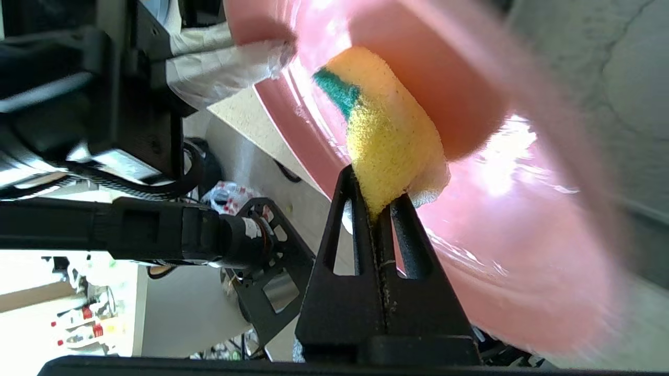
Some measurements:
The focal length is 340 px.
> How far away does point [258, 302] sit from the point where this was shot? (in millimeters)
around 556 millimeters
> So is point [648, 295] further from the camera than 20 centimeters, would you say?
yes
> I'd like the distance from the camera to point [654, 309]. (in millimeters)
around 241 millimeters
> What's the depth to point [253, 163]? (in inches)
around 82.1 inches
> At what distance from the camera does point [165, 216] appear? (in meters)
around 0.425 meters
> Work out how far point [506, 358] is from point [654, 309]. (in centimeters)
around 87.5 centimeters
